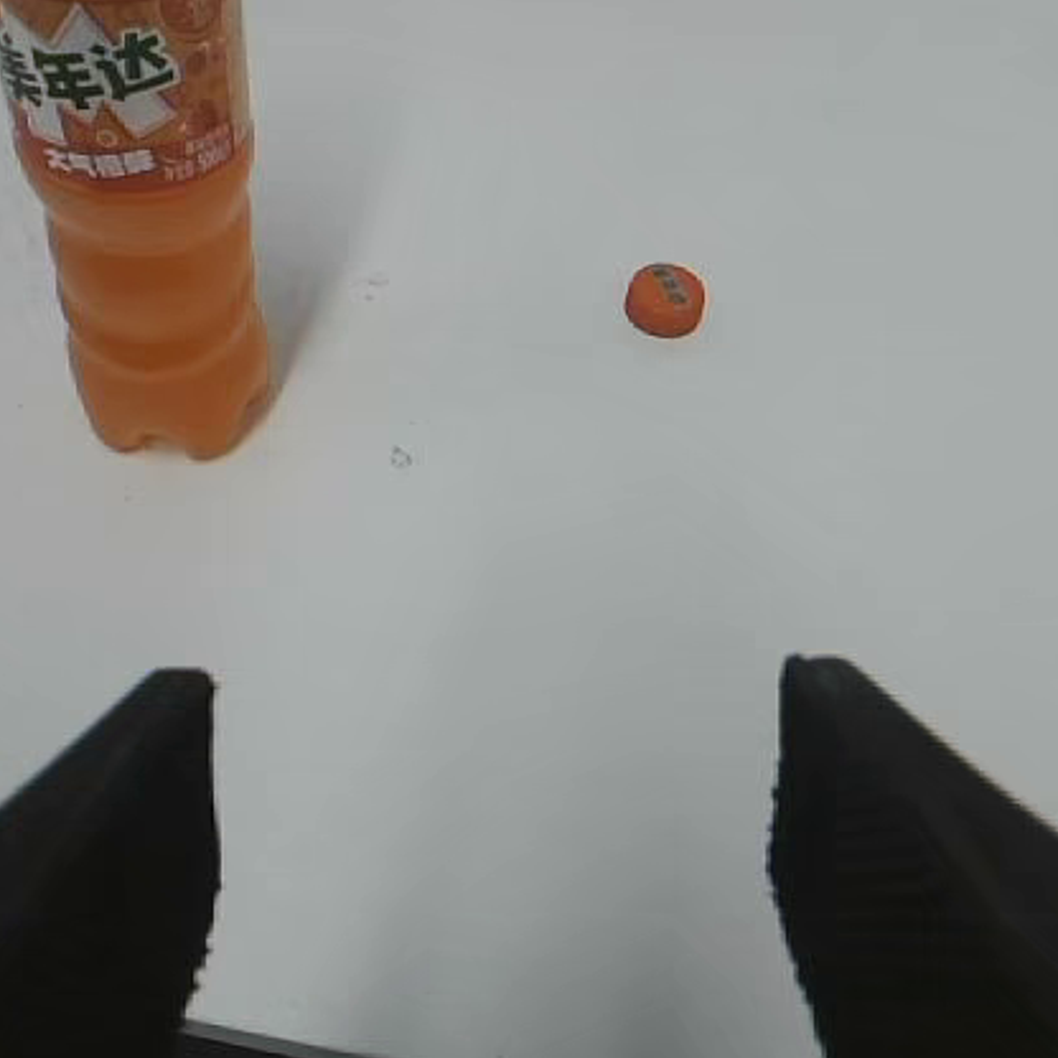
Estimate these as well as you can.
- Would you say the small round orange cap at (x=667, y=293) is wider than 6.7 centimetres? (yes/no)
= no
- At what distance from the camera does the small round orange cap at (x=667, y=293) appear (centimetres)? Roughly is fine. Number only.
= 47
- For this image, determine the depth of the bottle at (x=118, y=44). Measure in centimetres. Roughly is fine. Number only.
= 29
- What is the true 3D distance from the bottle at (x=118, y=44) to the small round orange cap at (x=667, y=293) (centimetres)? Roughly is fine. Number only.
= 23
